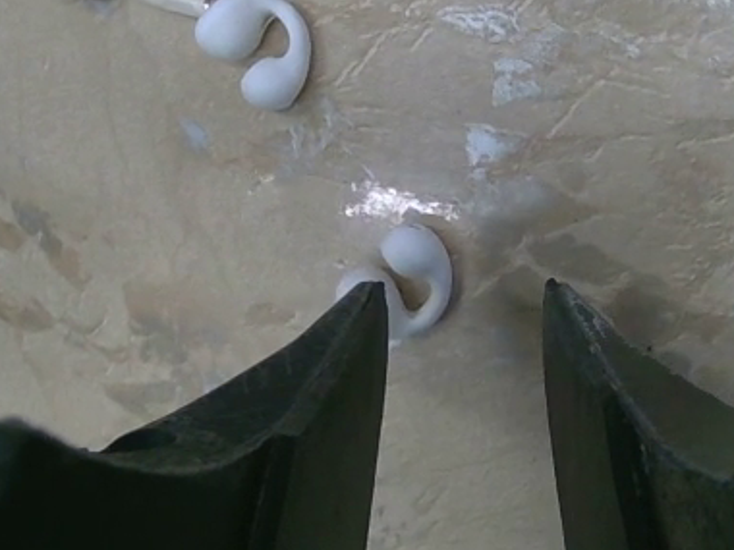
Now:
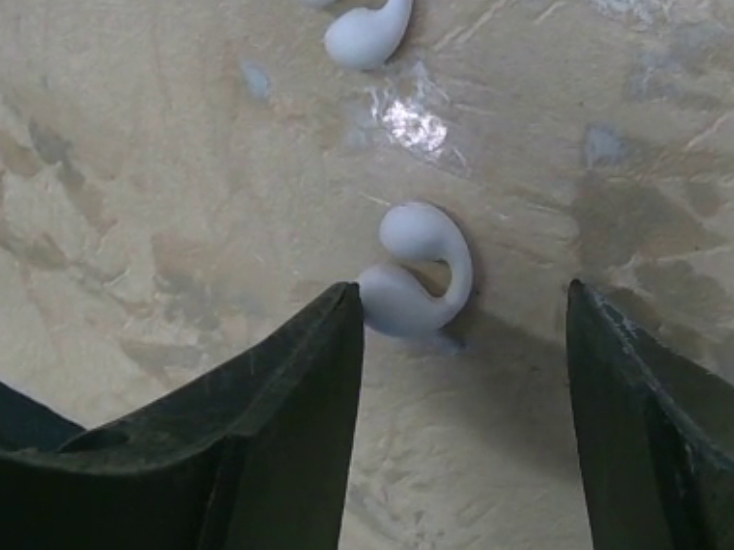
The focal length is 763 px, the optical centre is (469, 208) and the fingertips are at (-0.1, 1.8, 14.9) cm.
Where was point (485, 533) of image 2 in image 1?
[442, 517]
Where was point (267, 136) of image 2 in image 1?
[209, 180]
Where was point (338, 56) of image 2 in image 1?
[255, 102]
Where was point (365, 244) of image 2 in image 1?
[302, 263]
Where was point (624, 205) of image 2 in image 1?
[509, 192]
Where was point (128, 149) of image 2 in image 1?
[96, 211]
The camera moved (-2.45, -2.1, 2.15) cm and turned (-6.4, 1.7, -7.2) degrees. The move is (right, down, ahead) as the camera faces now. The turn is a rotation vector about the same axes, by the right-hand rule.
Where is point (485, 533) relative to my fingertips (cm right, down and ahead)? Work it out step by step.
Match in image 1: (442, 517)
Lens distortion: small
Without the rotation = (442, 517) rotated by (6.4, -1.7, 7.2) degrees = (389, 416)
Disparity in y = 416 - 533 = -117 px
Pixels from centre = 416 - 208 = 208 px
Depth = (focal length × move down - pixels from centre × move ahead) / disparity = (763 × (-2.1) - 208 × 2.15) / (-117) = (-1602.3 - 447.2) / (-117) = -2049.5 / (-117) = 17.5 cm
Right of the camera = (x - centre x) × depth / focal length = (485 - 469) × 17.5 / 763 = 0.4 cm
Down from the camera = (y - centre y) × depth / focal length = (533 - 208) × 17.5 / 763 = 7.5 cm
From the fingertips = (right, down, depth) - fingertips = (0.4, 7.5, 17.5) - (-0.1, 1.8, 14.9) = (0.5, 5.7, 2.6) cm
Would the fingertips close on that exact spot? no
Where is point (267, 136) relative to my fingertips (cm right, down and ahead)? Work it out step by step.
Match in image 1: (209, 180)
Lens distortion: small
Without the rotation = (209, 180) rotated by (6.4, -1.7, 7.2) degrees = (191, 59)
Disparity in y = 59 - 136 = -77 px
Pixels from centre = 59 - 208 = -149 px
Depth = (focal length × move down - pixels from centre × move ahead) / disparity = (763 × (-2.1) - (-149) × 2.15) / (-77) = (-1602.3 - (-320.35)) / (-77) = -1281.95 / (-77) = 16.6 cm
Right of the camera = (x - centre x) × depth / focal length = (267 - 469) × 16.6 / 763 = -4.4 cm
Down from the camera = (y - centre y) × depth / focal length = (136 - 208) × 16.6 / 763 = -1.6 cm
From the fingertips = (right, down, depth) - fingertips = (-4.4, -1.6, 16.6) - (-0.1, 1.8, 14.9) = (-4.3, -3.4, 1.7) cm
Would the fingertips close on that exact spot? no
